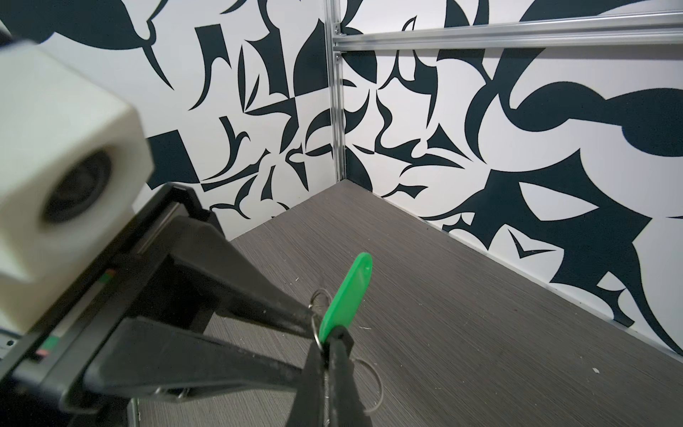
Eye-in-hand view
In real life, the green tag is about 1.5 inches long.
